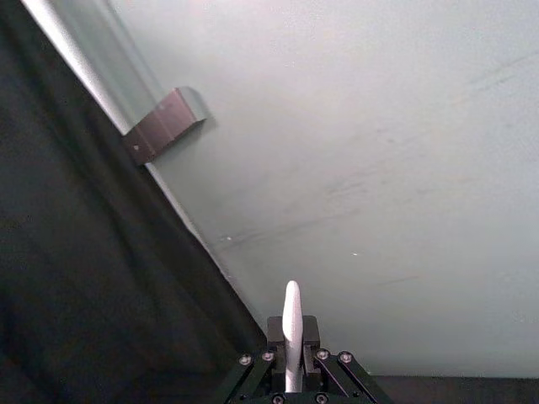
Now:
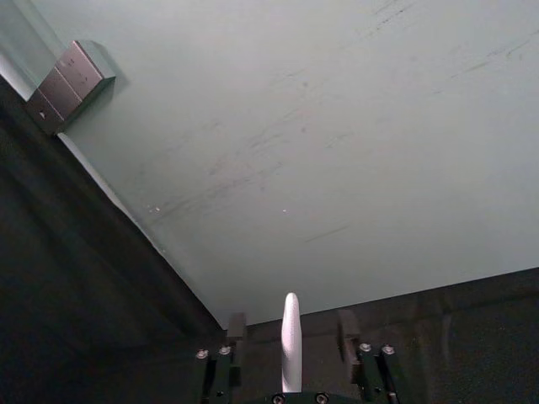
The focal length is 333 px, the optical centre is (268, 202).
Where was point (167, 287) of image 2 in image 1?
[230, 312]
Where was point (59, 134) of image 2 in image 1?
[147, 164]
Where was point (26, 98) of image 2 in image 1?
[124, 133]
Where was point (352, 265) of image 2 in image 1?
[420, 314]
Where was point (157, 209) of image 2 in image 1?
[229, 238]
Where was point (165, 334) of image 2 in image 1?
[225, 356]
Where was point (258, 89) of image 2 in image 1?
[343, 141]
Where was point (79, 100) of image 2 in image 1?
[171, 138]
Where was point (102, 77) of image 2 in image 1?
[195, 120]
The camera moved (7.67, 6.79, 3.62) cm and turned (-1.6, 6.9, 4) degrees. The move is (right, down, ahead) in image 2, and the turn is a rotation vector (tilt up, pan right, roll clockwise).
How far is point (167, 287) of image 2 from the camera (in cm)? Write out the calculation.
In image 1: (230, 312)
Lens distortion: small
Corrected for the turn = (230, 312) rotated by (1.6, -6.9, -4) degrees = (197, 308)
Shift in x = 197 - 167 = 30 px
Pixels from centre = 197 - 268 = -71 px
Depth = (focal length · move right - pixels from centre · move ahead) / shift = (333 · 7.67 - (-71) · 3.62) / 30 = (2554.11 - (-257.02)) / 30 = 2811.13 / 30 = 93.7 cm
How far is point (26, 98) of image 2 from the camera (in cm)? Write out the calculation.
In image 1: (124, 133)
Lens distortion: small
Corrected for the turn = (124, 133) rotated by (1.6, -6.9, -4) degrees = (67, 131)
Shift in x = 67 - 26 = 41 px
Pixels from centre = 67 - 268 = -201 px
Depth = (focal length · move right - pixels from centre · move ahead) / shift = (333 · 7.67 - (-201) · 3.62) / 41 = (2554.11 - (-727.62)) / 41 = 3281.73 / 41 = 80.0 cm
